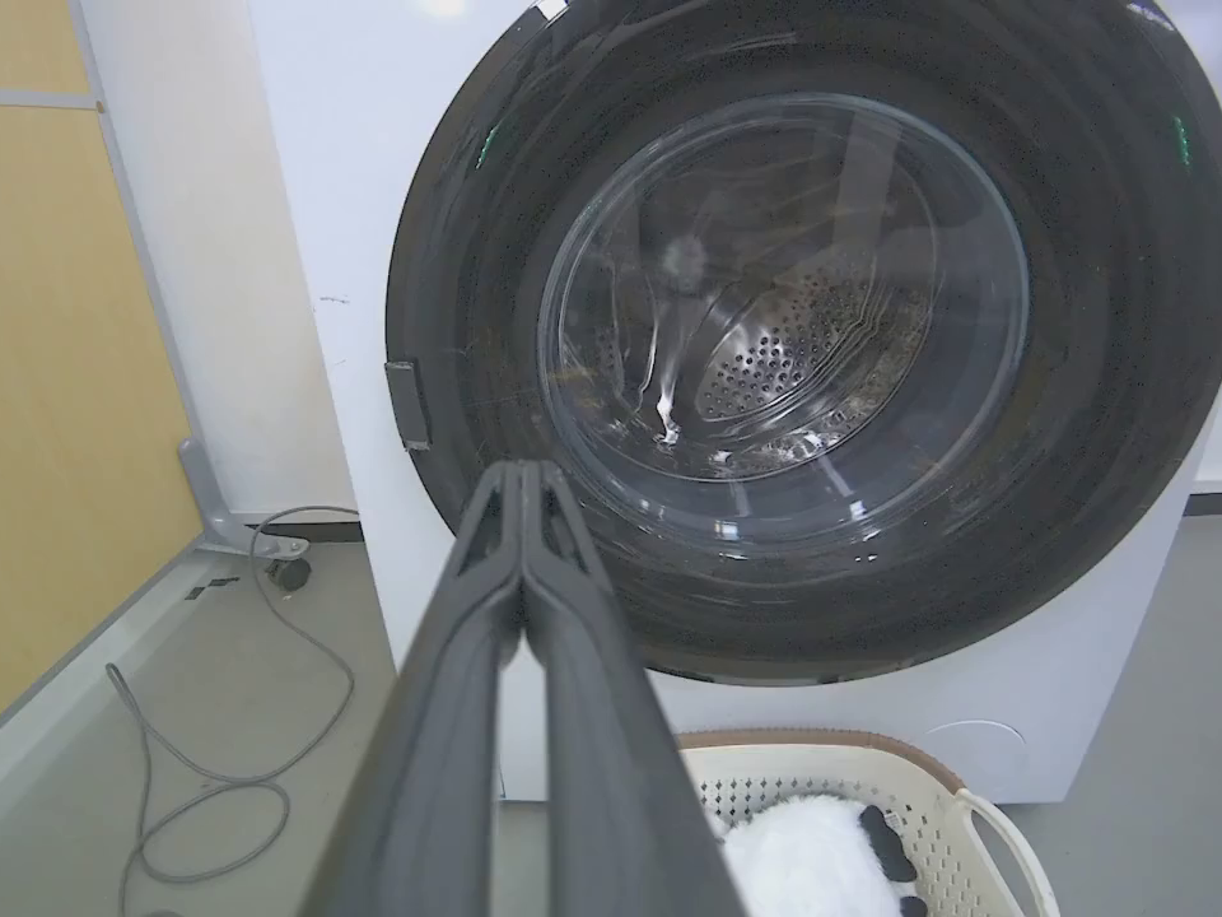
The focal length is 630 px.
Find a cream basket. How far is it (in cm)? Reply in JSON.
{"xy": [759, 766], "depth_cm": 52.5}
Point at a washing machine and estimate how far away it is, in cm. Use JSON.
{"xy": [798, 259], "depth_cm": 42.0}
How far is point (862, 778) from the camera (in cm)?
50.9
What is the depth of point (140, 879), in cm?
62.1
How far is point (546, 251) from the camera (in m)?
0.401
